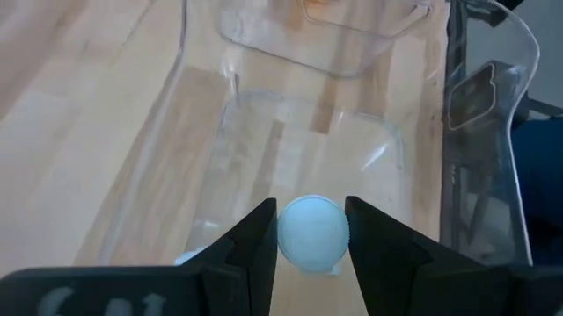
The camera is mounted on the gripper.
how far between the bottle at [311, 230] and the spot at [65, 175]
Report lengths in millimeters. Just about 177 millimeters.
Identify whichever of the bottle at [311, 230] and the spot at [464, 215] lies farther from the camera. The spot at [464, 215].
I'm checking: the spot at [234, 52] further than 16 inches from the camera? no
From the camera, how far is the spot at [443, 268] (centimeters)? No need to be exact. The spot at [443, 268] sits about 6 centimeters away.
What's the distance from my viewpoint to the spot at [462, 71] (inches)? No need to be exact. Its depth is about 10 inches.
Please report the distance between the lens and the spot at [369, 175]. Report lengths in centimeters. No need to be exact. Close to 22 centimeters.
